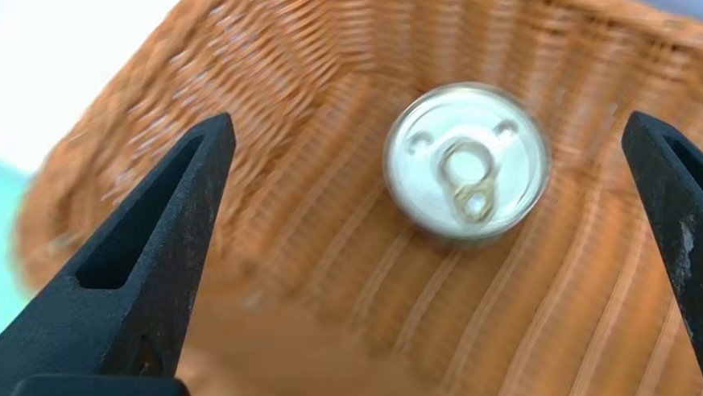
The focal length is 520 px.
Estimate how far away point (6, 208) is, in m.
0.271
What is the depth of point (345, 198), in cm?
26.0
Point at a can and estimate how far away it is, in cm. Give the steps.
Location: (469, 159)
Endpoints: (409, 105), (522, 218)
Size in pixels = √((522 − 409)² + (218 − 105)²) = 160 px
Actual size ≈ 6.9 cm
Distance = focal length × actual size / size in pixels = 520 × 6.9 / 160 = 22.4 cm
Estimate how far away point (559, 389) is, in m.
0.218
